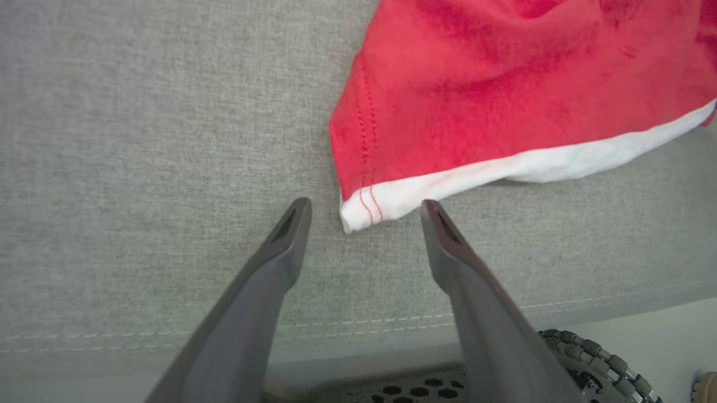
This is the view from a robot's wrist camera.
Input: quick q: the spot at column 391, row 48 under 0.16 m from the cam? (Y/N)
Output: Y
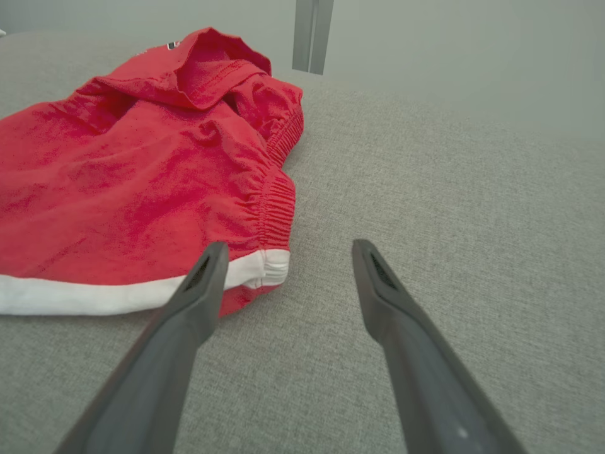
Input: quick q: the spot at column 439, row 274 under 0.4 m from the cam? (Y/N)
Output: Y
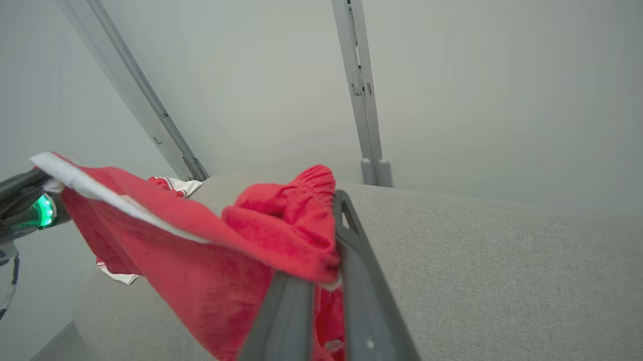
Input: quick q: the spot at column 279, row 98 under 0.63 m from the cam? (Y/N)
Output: N
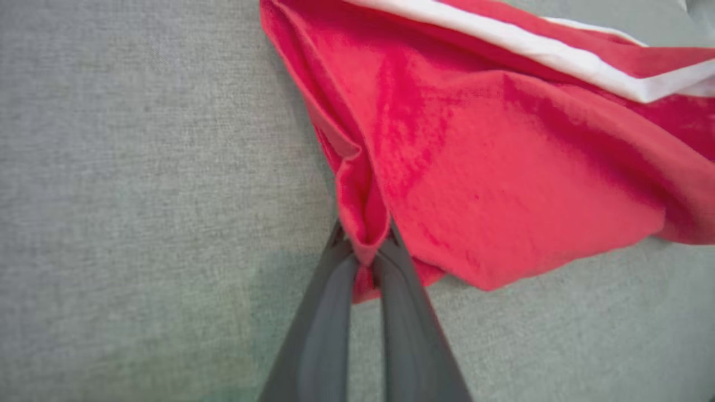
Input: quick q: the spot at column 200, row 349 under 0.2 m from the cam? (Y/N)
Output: Y
